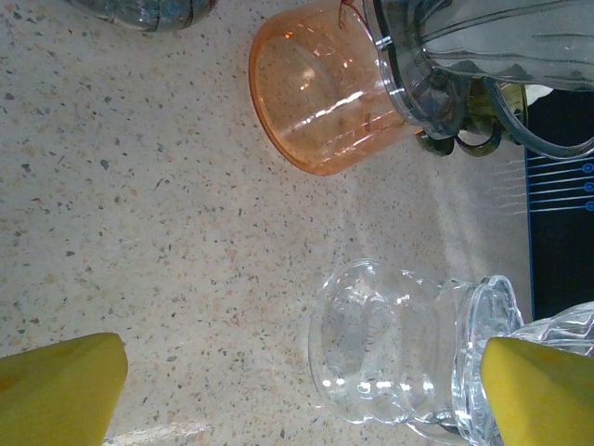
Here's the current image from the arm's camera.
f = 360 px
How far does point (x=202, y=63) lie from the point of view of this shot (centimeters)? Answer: 19.3 centimeters from the camera.
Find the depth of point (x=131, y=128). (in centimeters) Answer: Around 16.4 centimeters.
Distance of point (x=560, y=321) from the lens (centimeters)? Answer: Somewhere near 16.3 centimeters.
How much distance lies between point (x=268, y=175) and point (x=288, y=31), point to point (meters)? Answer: Looks like 0.080 meters.
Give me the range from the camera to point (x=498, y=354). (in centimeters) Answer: It's about 8.5 centimeters away.
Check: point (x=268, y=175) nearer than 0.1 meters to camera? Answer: No.
